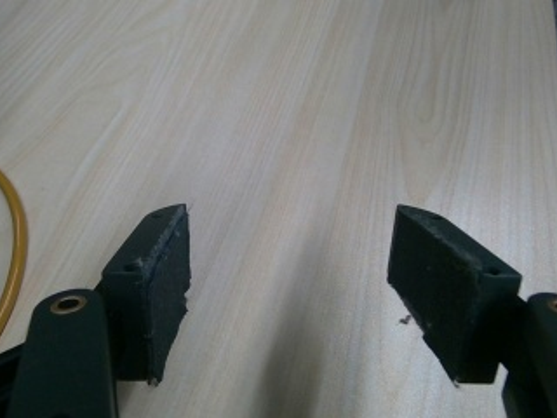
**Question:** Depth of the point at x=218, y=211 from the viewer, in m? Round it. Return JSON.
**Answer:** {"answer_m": 0.17}

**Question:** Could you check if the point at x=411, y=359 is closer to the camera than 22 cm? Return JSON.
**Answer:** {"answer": true}

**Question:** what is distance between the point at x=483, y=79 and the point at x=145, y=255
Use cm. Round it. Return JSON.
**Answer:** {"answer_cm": 22}

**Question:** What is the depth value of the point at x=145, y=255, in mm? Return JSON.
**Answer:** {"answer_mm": 75}

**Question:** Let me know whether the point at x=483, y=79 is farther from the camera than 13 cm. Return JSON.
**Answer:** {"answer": true}

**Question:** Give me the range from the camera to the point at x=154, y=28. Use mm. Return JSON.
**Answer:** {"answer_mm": 239}

